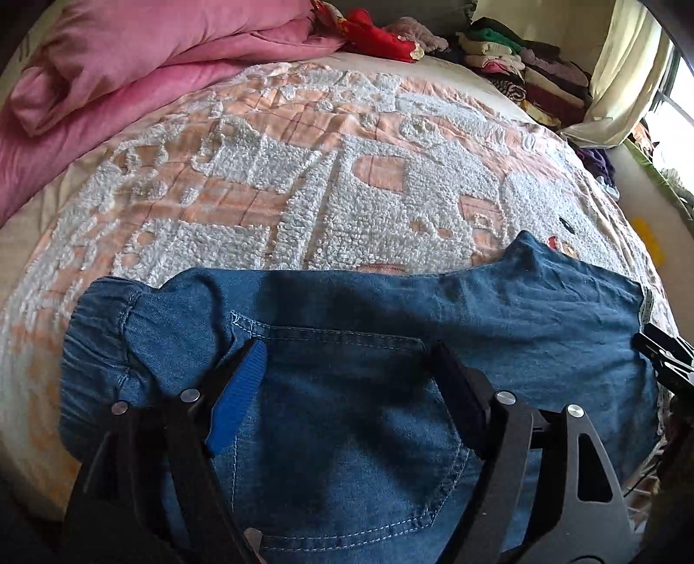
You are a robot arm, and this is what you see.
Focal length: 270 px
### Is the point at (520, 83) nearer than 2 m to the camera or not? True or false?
true

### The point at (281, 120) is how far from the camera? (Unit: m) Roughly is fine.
approximately 0.23 m

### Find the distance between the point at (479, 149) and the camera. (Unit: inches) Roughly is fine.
approximately 11 in

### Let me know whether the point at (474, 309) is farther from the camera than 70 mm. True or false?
true

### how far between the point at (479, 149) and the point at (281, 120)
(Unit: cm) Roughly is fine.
approximately 24 cm

